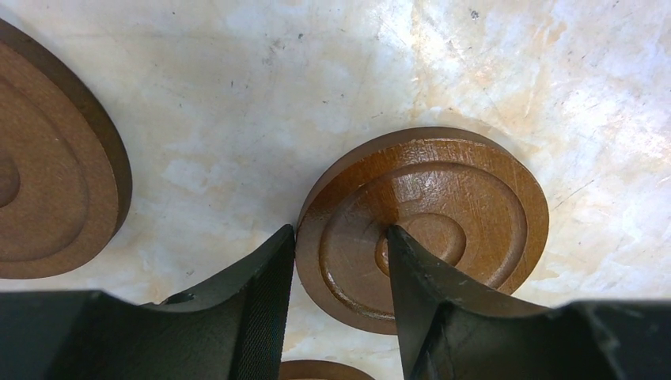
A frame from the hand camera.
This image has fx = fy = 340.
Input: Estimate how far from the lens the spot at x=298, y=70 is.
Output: 117 millimeters.
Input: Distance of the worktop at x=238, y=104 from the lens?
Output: 122 millimeters.
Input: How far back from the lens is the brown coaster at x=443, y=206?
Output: 139 millimeters.
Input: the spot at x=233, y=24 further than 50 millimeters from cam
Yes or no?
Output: Yes.
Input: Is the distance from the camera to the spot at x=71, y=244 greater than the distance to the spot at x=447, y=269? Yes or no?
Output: Yes.
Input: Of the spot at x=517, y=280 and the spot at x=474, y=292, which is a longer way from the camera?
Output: The spot at x=517, y=280.
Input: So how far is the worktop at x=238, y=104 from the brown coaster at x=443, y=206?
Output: 89 millimeters.
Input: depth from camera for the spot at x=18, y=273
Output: 148 millimeters.
